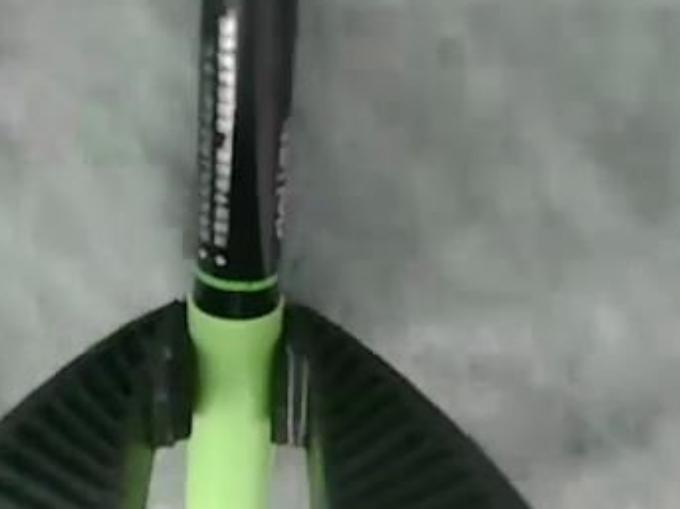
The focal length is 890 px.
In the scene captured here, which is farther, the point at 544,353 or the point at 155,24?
the point at 544,353

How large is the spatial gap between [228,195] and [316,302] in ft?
0.09

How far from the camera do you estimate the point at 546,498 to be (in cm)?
14.7

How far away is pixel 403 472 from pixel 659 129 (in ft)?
0.18

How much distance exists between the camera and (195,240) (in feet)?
0.41

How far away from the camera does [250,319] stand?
115 mm

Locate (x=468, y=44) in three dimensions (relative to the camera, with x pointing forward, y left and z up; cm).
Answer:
(11.0, -1.6, 2.6)

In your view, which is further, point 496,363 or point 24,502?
point 496,363

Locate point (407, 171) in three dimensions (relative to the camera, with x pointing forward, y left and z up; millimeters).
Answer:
(119, -9, 11)

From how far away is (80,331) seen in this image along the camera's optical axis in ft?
0.43

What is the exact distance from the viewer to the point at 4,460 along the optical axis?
0.10m

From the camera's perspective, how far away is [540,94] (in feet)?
0.37

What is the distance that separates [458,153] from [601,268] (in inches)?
1.06

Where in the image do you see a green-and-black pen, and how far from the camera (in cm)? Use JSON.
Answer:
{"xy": [238, 115], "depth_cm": 10.1}

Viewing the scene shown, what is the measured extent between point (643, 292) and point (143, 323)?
0.228 feet

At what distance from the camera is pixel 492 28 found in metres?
0.11

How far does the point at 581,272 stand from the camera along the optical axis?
0.415ft
